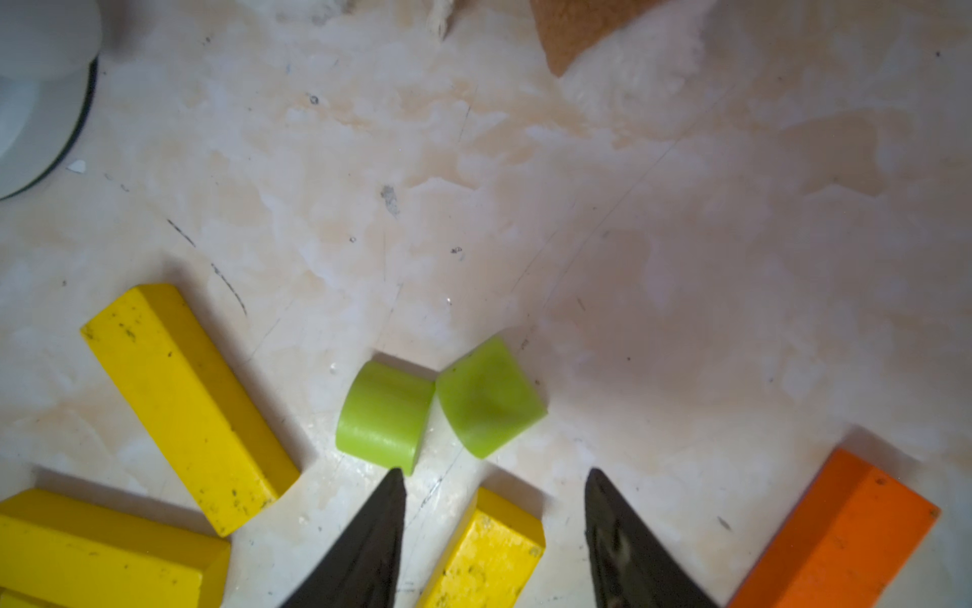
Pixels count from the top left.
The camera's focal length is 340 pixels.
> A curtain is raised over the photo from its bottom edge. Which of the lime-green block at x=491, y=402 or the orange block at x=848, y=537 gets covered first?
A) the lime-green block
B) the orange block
B) the orange block
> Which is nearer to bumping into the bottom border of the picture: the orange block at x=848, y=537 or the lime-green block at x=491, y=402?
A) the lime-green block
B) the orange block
B) the orange block
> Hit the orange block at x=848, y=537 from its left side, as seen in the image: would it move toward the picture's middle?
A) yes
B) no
B) no
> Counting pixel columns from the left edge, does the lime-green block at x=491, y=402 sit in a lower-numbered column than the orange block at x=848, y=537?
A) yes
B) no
A) yes
